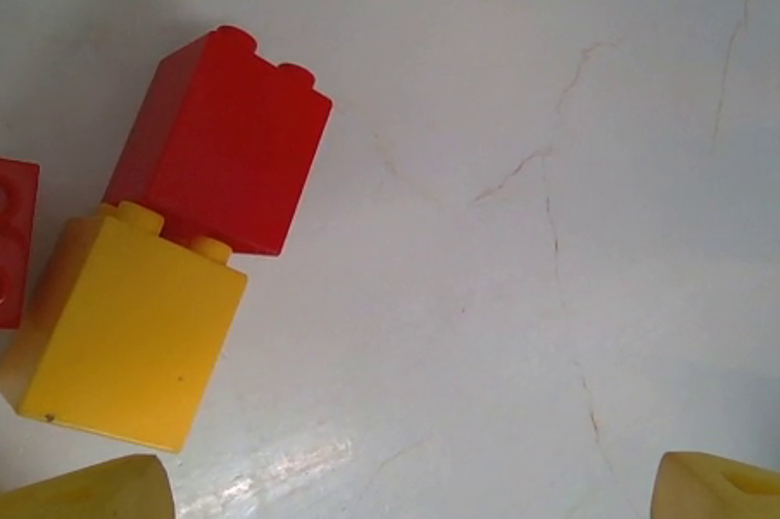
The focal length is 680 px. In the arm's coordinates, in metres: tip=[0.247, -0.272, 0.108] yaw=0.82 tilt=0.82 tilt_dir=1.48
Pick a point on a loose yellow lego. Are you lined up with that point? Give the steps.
Loose yellow lego: at (123, 328)
Going straight down, the gripper lands at: (167, 389)
Gap right in the picture ≈ -0.020 m
Gap up in the picture ≈ 0.020 m
Picture right, in the arm's axes = (cos(yaw), sin(yaw)) = (cos(0.82), sin(0.82)) = (0.682, 0.731)
Picture up, in the arm's axes = (-sin(yaw), cos(yaw)) = (-0.731, 0.682)
Move = gap right × picture right + gap up × picture up = -0.020 × (0.682, 0.731) + 0.020 × (-0.731, 0.682) = (-0.028, -0.001) m
Target = tip + move = (0.247, -0.272) + (-0.028, -0.001) = (0.219, -0.273) m
Length of the move = √((-0.028)² + (-0.001)²) = 0.028 m
Lined up (within 0.02 m)? 0.028 ≥ 0.02, so no
